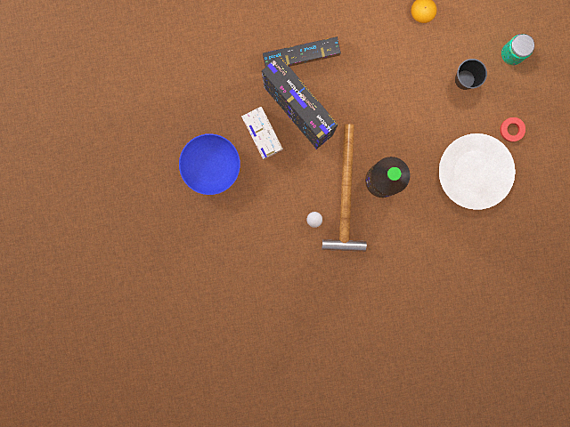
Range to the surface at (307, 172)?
About 9.3 ft
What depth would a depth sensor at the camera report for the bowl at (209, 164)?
About 9.3 ft
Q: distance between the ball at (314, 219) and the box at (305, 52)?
About 1.4 ft
